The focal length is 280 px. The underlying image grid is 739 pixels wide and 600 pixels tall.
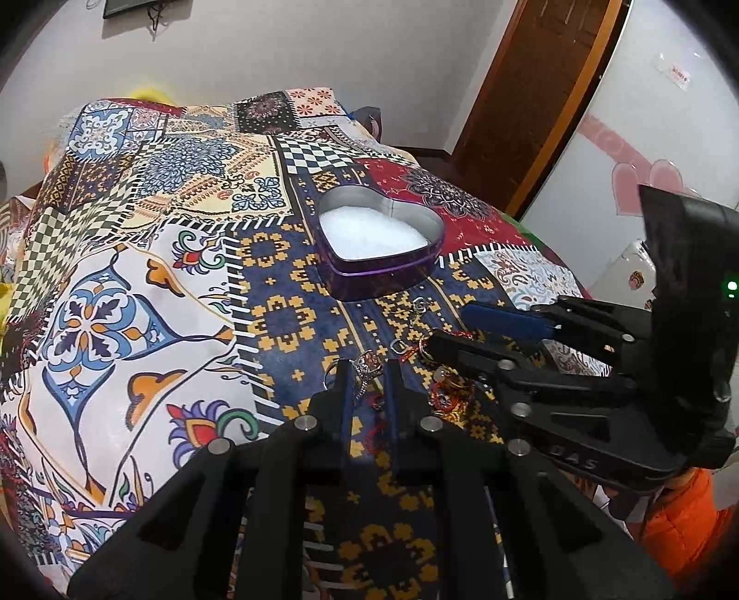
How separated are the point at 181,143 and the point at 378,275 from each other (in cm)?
32.4

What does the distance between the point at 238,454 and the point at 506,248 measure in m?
0.27

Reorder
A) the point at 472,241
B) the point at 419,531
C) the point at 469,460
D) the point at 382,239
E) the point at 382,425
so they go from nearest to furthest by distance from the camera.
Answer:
the point at 469,460 < the point at 419,531 < the point at 382,425 < the point at 382,239 < the point at 472,241

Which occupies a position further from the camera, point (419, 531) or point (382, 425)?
point (382, 425)

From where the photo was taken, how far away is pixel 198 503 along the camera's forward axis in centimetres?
4.3

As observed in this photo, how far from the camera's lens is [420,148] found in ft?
6.33

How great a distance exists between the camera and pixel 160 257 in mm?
158

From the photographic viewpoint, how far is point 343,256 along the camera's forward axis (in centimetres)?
18.5

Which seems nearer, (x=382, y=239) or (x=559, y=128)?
(x=382, y=239)

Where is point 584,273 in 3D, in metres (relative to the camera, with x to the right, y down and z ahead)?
(0.866, -0.097, 0.907)

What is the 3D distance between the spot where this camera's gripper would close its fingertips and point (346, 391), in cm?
3.5

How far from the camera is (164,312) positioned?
0.453 ft

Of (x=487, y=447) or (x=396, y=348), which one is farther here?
(x=396, y=348)

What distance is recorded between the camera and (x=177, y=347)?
0.13 meters

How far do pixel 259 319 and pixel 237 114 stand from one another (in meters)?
0.67

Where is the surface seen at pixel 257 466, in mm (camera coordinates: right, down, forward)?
(-30, 45, 62)

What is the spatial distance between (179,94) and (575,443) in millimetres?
1517

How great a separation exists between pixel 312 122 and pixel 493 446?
2.296 feet

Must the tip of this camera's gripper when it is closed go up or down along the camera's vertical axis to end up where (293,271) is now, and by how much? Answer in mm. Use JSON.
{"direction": "up", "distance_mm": 54}

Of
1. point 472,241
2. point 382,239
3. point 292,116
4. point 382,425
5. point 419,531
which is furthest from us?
point 292,116

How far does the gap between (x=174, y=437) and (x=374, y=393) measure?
10.4 centimetres

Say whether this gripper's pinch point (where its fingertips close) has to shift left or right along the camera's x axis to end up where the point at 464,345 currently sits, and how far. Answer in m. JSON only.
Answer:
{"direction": "right", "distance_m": 0.047}

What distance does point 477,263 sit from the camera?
0.23 m

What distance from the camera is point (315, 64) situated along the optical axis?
1.04 m

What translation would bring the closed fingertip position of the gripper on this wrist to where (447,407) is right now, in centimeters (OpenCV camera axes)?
(4.3, 2.7, 1.6)

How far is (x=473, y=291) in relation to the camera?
206 millimetres

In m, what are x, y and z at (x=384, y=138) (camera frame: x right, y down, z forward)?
(0.095, -1.074, 1.693)
